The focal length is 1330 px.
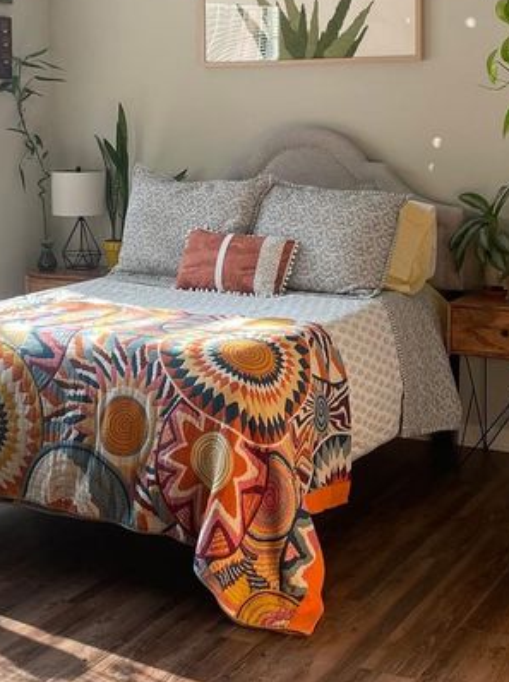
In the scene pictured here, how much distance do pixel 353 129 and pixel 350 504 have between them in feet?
5.42

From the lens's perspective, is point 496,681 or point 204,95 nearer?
point 496,681

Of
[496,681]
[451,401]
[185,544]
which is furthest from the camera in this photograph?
[451,401]

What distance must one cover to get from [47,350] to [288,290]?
4.26ft

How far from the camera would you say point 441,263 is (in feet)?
17.2

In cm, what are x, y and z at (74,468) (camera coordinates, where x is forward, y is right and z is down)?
(399, -53, 37)

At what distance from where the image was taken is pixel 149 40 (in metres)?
6.04

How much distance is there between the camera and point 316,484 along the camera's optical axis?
4.11 meters

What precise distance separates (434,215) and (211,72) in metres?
1.37

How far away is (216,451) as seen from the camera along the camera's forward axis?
3.74 metres

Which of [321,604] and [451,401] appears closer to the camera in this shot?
[321,604]

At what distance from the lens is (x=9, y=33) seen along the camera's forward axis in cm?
599

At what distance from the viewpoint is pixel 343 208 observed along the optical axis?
513 cm

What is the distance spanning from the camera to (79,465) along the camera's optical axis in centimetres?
398

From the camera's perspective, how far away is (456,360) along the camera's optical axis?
546 cm

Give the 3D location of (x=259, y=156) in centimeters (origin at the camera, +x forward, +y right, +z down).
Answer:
(576, 2, -81)

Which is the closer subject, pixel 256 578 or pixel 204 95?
pixel 256 578

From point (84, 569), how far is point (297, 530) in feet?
2.48

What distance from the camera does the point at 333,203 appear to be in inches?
204

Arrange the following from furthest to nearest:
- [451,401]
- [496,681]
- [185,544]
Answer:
[451,401] → [185,544] → [496,681]

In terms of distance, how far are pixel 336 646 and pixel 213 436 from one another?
0.64m

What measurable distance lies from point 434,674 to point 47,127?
3.72 m

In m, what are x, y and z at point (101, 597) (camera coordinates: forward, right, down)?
(3.92, -0.44, 0.73)
